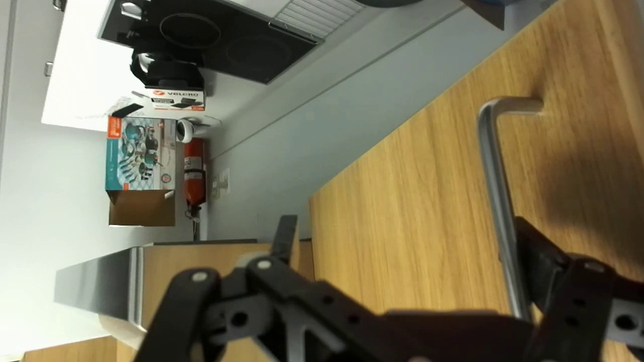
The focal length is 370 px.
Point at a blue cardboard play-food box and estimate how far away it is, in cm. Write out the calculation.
Location: (142, 137)
Edges: (139, 225), (142, 117)
Size in the image = √((142 - 139)² + (225 - 117)²) = 108 px
Actual size ≈ 42.2 cm
Depth = focal length · actual size / size in the image = 370 · 42.2 / 108 = 144.6 cm
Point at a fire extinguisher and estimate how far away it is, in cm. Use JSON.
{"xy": [193, 179], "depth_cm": 168.5}
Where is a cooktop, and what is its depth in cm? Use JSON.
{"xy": [215, 35], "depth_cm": 96.4}
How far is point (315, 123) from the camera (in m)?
1.146
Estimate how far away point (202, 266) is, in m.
0.425
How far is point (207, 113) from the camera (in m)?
1.454
